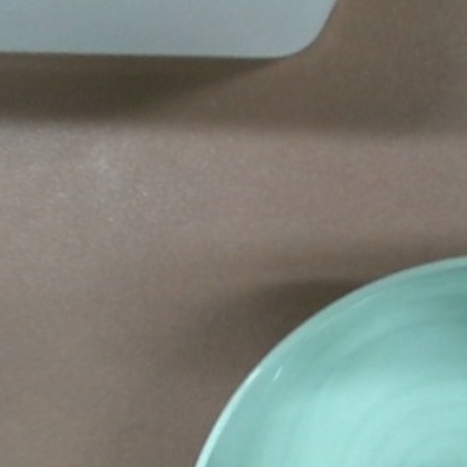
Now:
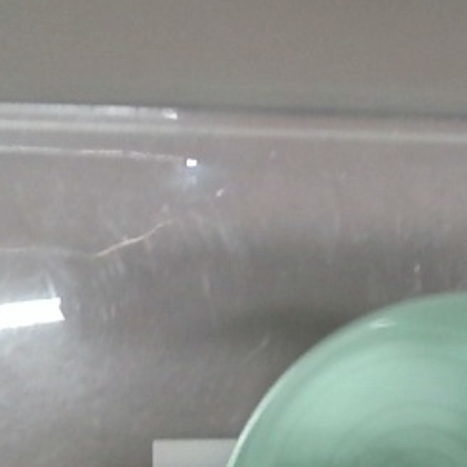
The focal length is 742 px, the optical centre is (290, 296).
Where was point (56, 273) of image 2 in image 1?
out of view
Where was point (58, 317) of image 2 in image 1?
out of view
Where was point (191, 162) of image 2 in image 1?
out of view
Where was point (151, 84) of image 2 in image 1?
out of view
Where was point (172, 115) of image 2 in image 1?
out of view
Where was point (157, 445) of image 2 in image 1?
out of view
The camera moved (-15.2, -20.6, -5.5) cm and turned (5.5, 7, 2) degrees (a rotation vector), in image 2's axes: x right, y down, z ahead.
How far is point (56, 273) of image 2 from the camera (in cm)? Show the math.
Same point in image 1: out of view, so can't triangulate
Depth ~ 20.5 cm
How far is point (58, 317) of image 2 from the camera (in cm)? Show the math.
Same point in image 1: out of view, so can't triangulate
Depth ~ 20.6 cm
